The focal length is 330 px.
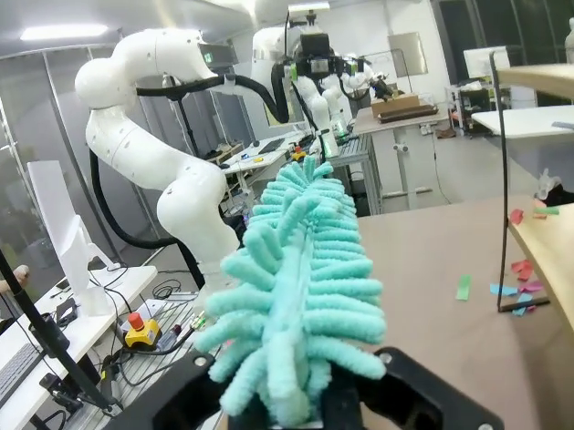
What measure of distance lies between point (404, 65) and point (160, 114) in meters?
4.416

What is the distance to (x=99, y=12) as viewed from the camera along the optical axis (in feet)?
8.158

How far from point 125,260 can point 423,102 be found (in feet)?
10.691

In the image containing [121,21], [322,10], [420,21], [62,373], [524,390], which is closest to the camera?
[524,390]

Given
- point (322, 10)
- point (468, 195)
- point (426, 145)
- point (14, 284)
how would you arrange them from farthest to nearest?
point (426, 145)
point (468, 195)
point (322, 10)
point (14, 284)

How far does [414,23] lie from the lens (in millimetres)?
5173

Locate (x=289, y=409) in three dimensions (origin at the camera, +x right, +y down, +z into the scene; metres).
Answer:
(0.001, 0.048, 0.072)

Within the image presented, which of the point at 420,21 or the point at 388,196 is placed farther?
the point at 420,21

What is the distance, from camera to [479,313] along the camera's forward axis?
0.423m

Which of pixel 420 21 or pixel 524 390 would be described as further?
pixel 420 21

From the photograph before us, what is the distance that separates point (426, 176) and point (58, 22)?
161.97 inches

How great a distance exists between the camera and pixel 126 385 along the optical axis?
2.189ft

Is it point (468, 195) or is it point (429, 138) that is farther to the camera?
point (429, 138)

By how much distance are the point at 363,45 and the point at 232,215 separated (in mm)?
4594

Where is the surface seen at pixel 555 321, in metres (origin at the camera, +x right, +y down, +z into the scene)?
(0.390, 0.150, 0.343)

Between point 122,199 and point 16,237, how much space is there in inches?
55.71

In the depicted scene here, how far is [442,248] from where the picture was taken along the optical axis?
611mm

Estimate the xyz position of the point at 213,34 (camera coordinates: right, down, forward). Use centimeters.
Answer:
(-119.0, -293.8, 467.1)

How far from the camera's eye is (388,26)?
522.0cm

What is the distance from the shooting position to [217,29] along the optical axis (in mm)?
4556

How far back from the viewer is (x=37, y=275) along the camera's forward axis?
216.0cm

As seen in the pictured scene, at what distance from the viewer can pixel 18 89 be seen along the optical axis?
80.36 inches

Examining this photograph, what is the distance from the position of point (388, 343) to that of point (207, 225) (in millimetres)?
418
